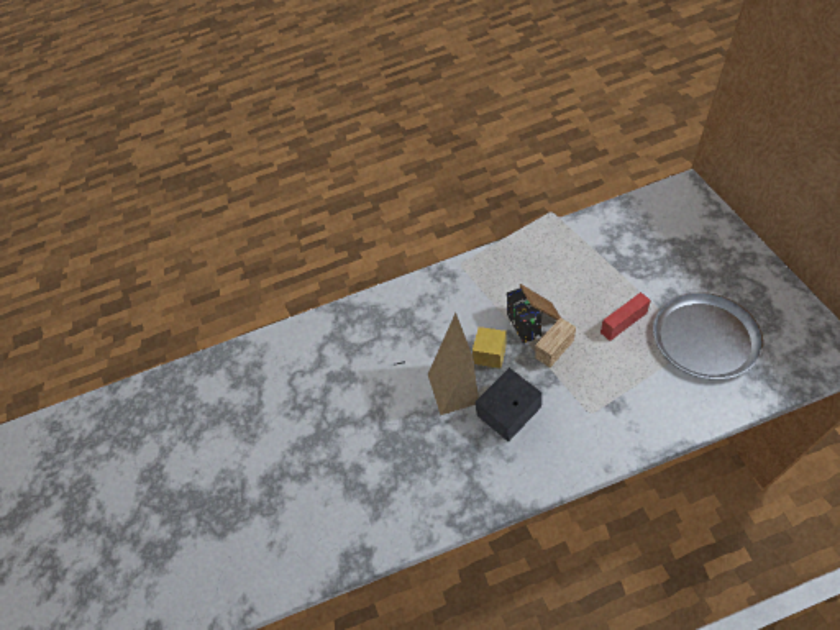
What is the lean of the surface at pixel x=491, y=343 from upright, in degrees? 89°
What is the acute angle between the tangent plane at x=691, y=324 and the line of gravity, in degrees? 90°
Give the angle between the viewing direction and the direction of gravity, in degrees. 35°
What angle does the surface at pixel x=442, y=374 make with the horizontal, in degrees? 67°
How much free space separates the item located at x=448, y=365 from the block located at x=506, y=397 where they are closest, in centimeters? 1.3 centimeters
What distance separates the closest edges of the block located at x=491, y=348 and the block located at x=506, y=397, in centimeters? 3.4 centimeters
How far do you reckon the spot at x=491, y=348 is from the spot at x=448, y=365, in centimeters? 10.2 centimeters
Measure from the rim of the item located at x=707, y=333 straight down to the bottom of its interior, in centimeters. 1.5 centimeters
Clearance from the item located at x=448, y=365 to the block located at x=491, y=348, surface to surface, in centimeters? 1.7 centimeters
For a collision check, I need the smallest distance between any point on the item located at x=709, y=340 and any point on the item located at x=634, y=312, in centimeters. 1.8 centimeters
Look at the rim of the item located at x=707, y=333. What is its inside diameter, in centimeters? 18.3 centimeters
